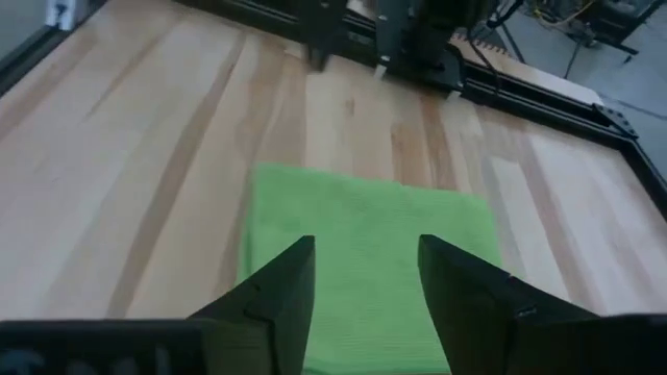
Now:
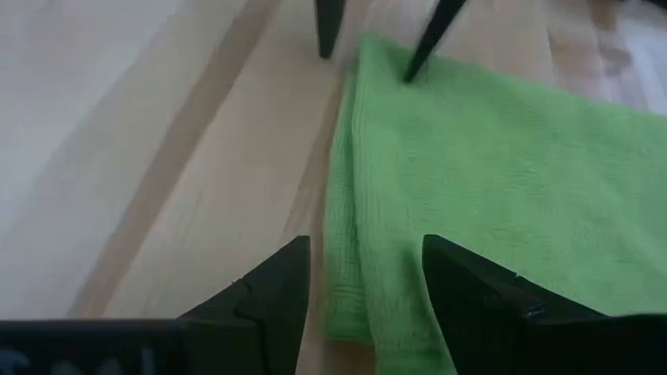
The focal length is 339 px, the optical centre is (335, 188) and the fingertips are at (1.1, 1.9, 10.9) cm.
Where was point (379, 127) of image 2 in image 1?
[267, 228]
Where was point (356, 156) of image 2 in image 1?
[253, 250]
